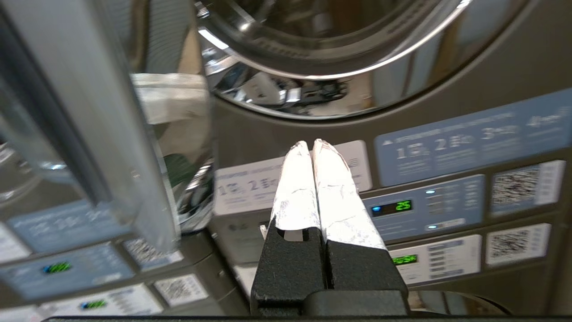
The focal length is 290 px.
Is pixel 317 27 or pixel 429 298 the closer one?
pixel 317 27

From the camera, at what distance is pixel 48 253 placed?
59.0cm

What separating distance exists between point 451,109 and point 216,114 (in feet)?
1.08

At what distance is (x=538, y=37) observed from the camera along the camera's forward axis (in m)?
0.36

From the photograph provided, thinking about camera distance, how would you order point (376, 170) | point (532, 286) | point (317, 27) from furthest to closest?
point (532, 286) → point (376, 170) → point (317, 27)

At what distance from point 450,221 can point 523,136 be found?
0.571ft

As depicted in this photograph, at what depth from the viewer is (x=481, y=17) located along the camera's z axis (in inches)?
13.35

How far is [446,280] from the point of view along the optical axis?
1.903 feet

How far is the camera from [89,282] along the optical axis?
2.082 ft

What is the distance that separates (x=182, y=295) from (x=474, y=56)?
72.9cm

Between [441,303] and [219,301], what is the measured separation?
1.651ft

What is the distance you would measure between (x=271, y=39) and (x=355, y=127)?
167 mm

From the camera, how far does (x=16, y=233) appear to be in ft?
1.85

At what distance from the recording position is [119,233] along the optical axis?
57.5cm

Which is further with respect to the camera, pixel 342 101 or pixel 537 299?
pixel 537 299

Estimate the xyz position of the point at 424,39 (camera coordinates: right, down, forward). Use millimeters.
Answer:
(163, -145, 344)

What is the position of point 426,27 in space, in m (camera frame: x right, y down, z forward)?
(0.164, -0.157, 0.340)

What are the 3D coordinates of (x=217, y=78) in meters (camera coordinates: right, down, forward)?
(-0.091, -0.109, 0.379)

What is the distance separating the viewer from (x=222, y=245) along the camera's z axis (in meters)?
0.59

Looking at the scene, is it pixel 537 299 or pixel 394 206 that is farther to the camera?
pixel 537 299

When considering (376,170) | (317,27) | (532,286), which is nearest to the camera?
(317,27)

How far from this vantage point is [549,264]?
568 millimetres

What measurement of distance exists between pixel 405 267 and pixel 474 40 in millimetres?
410
